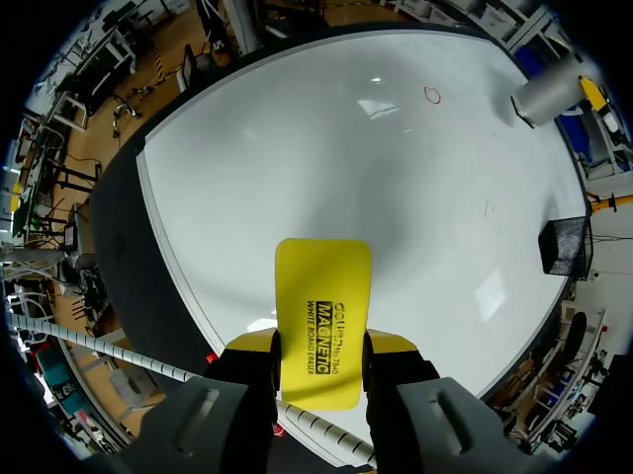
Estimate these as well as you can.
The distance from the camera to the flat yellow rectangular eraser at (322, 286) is 0.094 m.
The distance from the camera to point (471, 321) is 0.187 m.
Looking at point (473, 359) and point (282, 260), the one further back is point (473, 359).
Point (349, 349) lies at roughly 0.092 m from the camera.
